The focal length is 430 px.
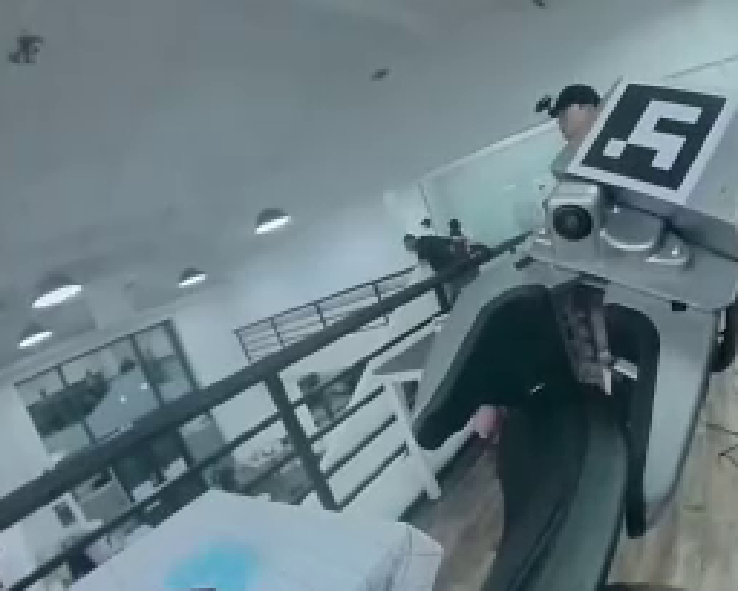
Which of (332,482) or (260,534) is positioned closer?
(260,534)

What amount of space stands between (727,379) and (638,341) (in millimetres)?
2559

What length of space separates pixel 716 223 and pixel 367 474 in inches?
81.50

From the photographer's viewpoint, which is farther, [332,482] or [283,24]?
[283,24]

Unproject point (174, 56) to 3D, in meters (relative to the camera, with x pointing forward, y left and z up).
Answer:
(3.210, 1.534, 1.930)

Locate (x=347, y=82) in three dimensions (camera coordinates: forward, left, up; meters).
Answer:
(4.793, 0.255, 2.410)

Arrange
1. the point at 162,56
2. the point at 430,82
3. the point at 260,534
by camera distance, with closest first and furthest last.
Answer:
the point at 260,534
the point at 162,56
the point at 430,82

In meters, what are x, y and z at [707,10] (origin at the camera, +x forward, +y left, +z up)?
(3.346, -3.252, 2.986)

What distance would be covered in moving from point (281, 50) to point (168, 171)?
6.059 feet

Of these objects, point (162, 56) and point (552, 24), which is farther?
point (552, 24)

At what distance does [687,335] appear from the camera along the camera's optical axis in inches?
5.77

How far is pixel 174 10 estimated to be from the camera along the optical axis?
2.76 metres

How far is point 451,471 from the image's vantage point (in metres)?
2.20

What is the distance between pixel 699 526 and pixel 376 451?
1468 millimetres

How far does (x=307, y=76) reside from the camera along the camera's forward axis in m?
4.34

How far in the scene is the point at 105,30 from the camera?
8.498 feet

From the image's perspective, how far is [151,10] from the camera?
8.721 feet

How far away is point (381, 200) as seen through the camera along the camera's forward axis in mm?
7017

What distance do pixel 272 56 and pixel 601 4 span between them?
341.3 centimetres

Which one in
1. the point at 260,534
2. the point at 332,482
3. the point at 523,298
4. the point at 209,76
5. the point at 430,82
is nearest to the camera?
the point at 523,298

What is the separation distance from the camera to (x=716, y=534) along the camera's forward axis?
1.06m

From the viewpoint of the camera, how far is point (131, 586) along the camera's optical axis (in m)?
0.80

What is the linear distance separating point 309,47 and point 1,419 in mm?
6679
